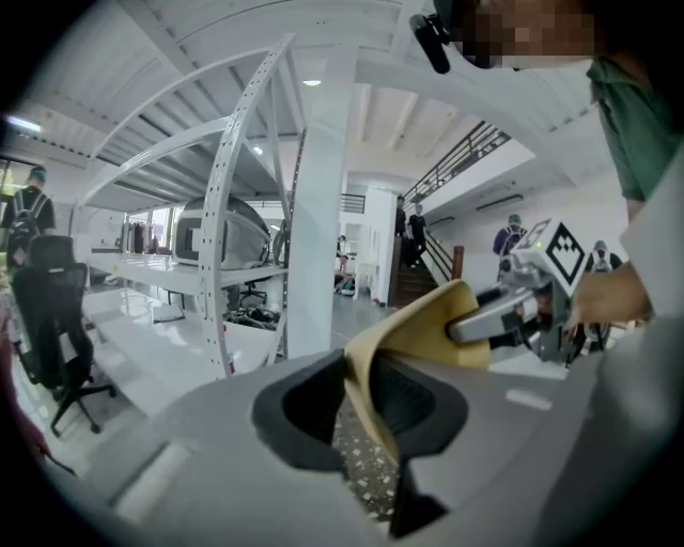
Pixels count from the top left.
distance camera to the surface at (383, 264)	2.8 metres
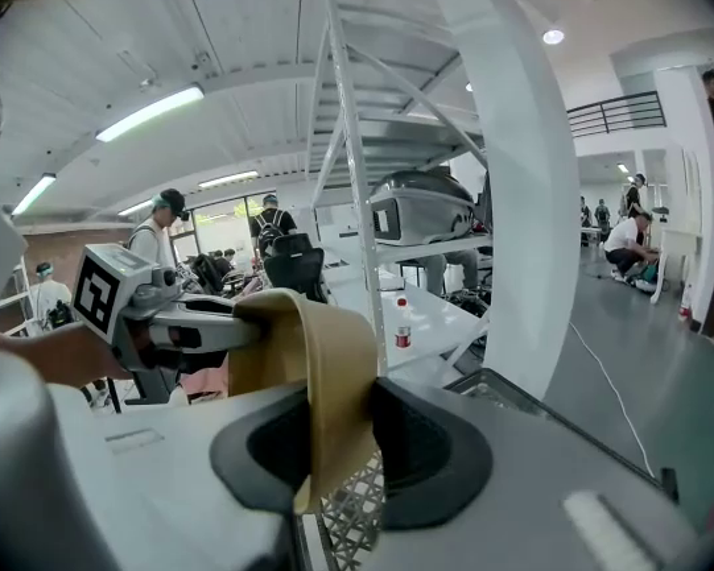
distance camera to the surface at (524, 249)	0.5 metres
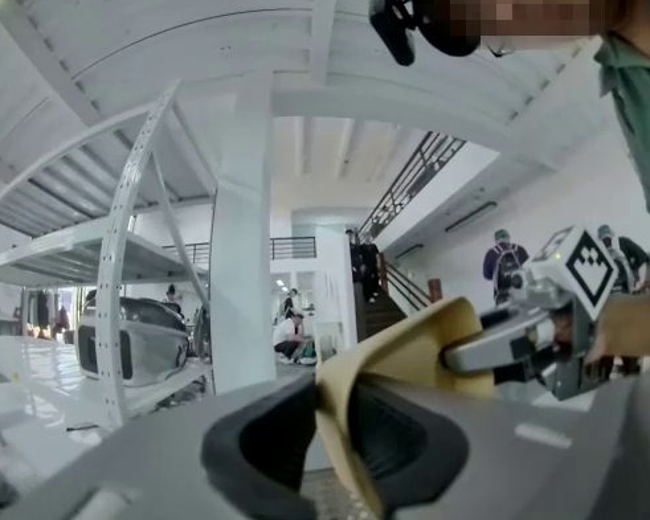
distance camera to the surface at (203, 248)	5.5 metres
